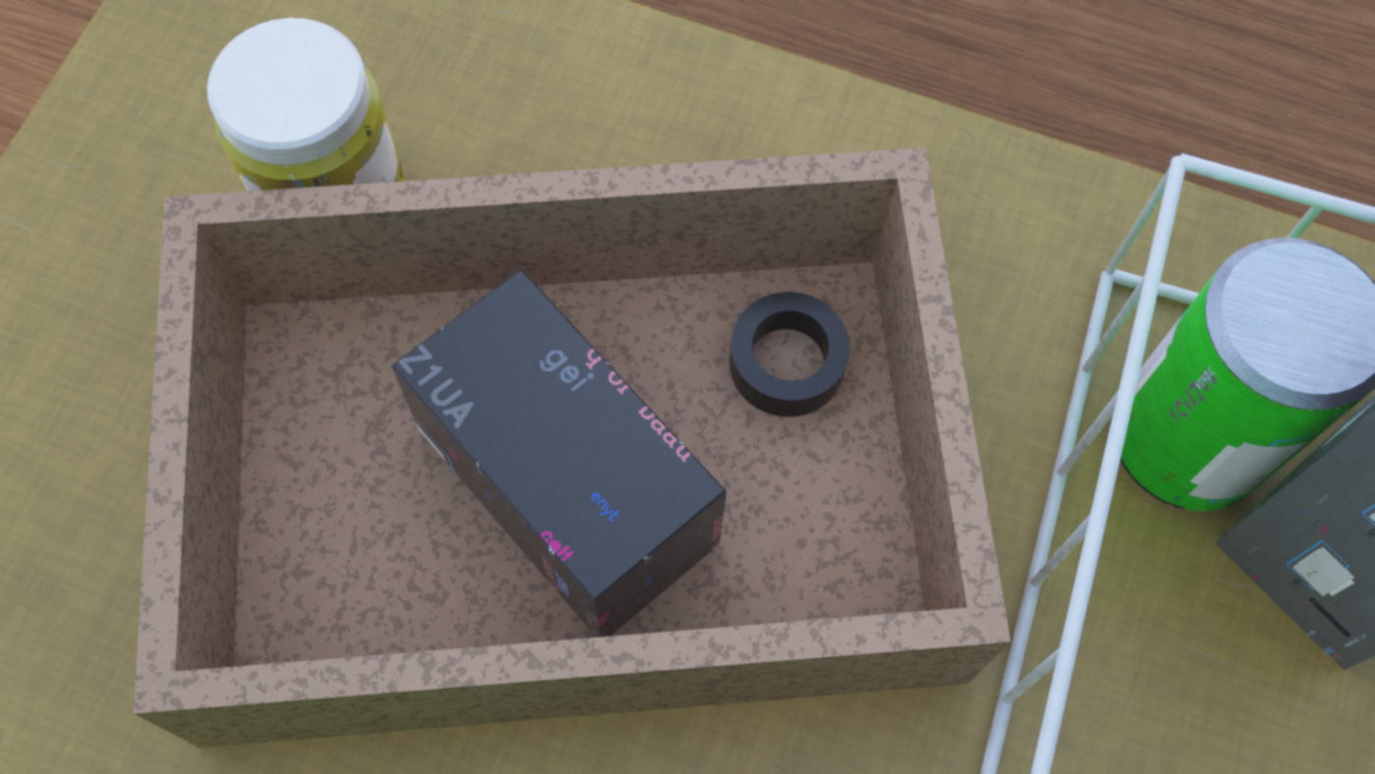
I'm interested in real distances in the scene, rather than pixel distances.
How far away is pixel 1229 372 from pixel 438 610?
0.310m

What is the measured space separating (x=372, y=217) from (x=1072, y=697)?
334mm

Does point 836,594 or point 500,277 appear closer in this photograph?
point 836,594

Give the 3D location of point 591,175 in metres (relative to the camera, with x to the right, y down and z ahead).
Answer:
(-0.038, -0.083, 0.571)

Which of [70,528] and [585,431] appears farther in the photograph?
[70,528]

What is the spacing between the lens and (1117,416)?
1.665 ft

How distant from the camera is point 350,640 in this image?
22.46 inches

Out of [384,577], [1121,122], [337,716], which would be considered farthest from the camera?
[1121,122]

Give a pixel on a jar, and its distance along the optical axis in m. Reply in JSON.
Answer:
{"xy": [300, 110], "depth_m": 0.556}

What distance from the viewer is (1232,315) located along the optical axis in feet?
1.639

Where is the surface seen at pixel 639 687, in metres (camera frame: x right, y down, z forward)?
(-0.017, 0.108, 0.520)

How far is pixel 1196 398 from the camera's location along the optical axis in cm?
52.4

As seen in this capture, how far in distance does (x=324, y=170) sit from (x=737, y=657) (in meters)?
0.249

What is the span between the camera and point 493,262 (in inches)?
23.97

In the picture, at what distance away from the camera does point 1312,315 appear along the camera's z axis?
0.500 meters

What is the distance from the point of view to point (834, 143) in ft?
2.184

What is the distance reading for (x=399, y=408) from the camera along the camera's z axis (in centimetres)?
60.9

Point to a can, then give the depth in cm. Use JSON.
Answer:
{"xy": [1251, 373], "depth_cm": 49.2}

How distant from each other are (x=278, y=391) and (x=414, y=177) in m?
0.117
